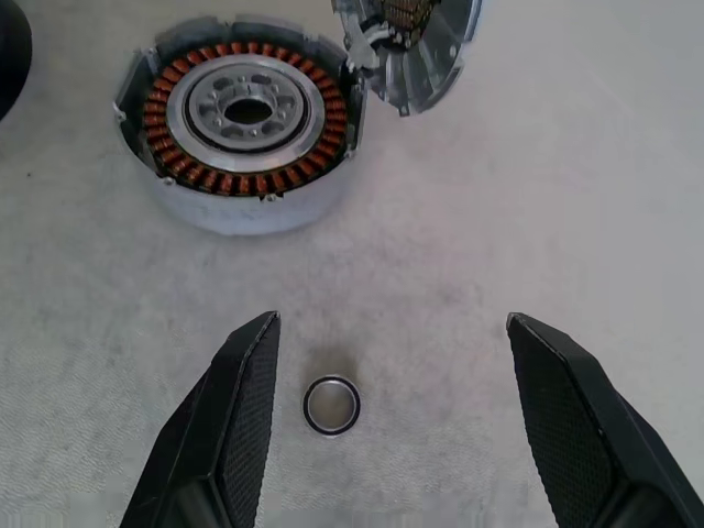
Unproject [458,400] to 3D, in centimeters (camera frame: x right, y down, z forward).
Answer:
(3.9, 4.8, 15.2)

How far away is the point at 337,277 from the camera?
6.52 inches

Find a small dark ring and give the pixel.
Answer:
(331, 405)

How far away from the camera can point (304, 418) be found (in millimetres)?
143

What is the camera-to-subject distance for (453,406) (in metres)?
0.151

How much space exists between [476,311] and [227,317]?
93mm

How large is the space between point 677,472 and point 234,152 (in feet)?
0.470

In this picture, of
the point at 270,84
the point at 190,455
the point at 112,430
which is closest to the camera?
the point at 190,455

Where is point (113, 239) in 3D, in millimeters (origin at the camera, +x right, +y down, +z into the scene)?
(-86, -9, 160)

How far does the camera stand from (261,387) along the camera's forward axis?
8.5 centimetres

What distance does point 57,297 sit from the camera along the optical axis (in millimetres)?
148

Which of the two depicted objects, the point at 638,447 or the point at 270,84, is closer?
the point at 638,447

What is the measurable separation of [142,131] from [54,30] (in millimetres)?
98

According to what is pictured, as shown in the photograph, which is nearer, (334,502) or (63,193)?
(334,502)

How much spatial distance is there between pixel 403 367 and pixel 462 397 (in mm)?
23

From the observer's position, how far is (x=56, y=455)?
0.128m

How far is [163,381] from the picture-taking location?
0.463 ft

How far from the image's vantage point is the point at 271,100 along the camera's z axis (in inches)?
6.43
